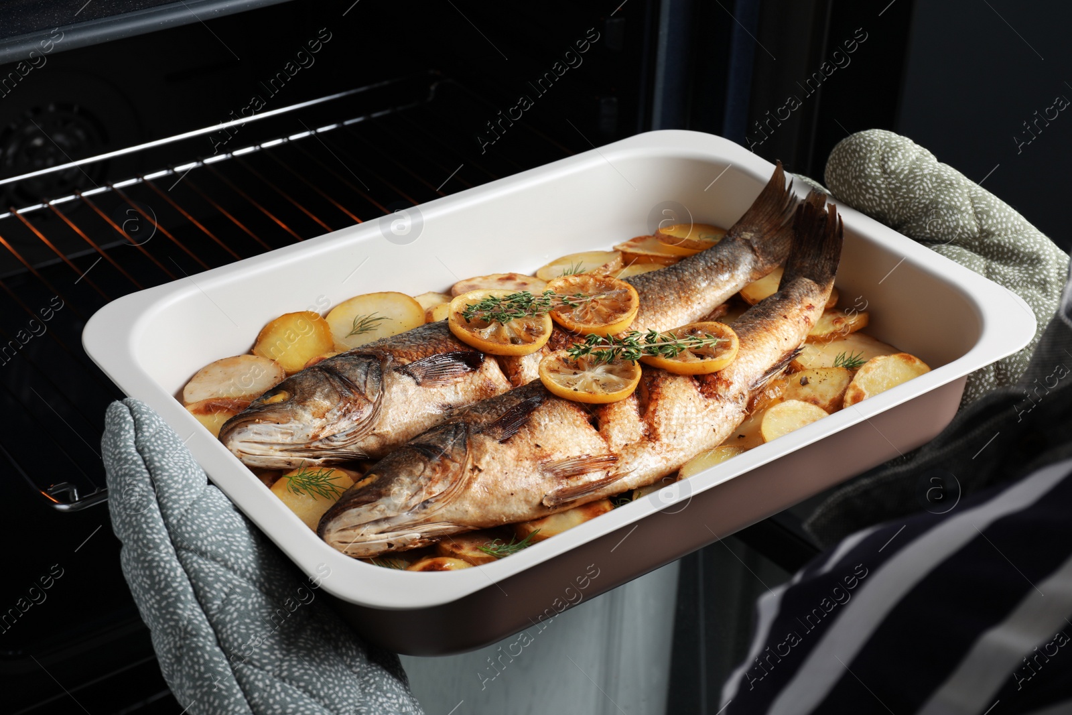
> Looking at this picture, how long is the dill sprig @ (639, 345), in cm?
7 cm
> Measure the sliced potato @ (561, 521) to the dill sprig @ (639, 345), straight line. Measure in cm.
9 cm
